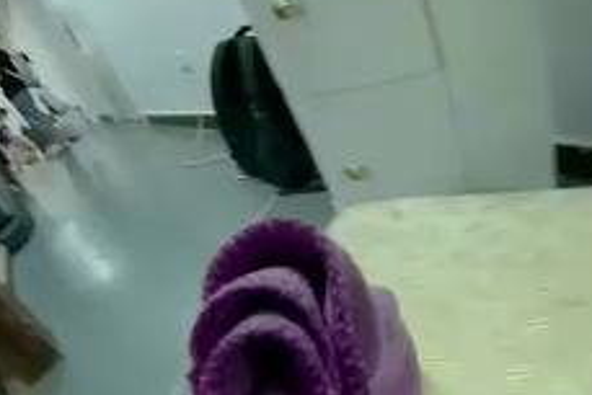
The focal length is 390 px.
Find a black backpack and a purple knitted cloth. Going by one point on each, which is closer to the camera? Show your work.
Black backpack: at (262, 135), depth ≈ 125.2 cm
Purple knitted cloth: at (303, 352), depth ≈ 7.1 cm
Depths: 7.1 < 125.2
Closer: purple knitted cloth
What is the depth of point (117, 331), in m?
1.081
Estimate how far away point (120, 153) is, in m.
2.576
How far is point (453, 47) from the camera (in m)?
0.382
